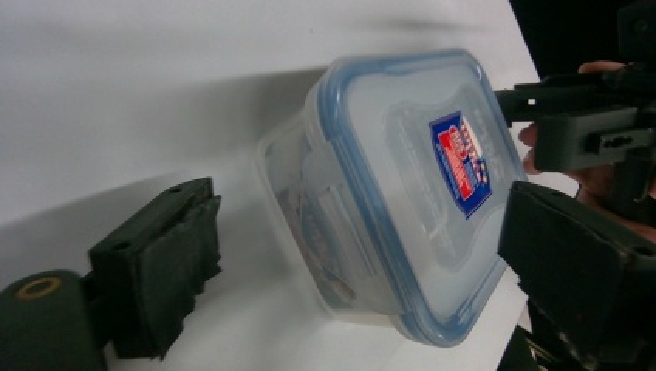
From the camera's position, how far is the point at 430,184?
109 mm

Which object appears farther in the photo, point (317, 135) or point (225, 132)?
point (225, 132)

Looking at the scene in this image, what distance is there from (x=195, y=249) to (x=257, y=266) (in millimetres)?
39

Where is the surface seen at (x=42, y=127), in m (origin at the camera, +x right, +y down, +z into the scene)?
(-0.075, -0.015, 0.088)

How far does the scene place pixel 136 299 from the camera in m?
0.062

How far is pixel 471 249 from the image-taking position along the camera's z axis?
0.117m

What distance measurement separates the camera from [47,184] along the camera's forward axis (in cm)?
8.6

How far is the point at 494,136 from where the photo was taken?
0.509ft

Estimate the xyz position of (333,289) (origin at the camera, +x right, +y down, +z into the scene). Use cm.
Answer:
(0.3, 3.8, 12.2)

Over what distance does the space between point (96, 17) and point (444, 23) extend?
0.265 meters

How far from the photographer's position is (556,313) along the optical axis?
0.073 metres

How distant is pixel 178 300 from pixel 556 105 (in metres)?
0.226

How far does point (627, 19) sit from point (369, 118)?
20.9 centimetres

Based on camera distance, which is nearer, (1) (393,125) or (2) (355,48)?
(1) (393,125)

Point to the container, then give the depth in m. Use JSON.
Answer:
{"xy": [403, 192], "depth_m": 0.099}

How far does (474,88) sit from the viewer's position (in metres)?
0.155

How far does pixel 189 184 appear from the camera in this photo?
0.091 meters

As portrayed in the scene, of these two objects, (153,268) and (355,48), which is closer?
(153,268)
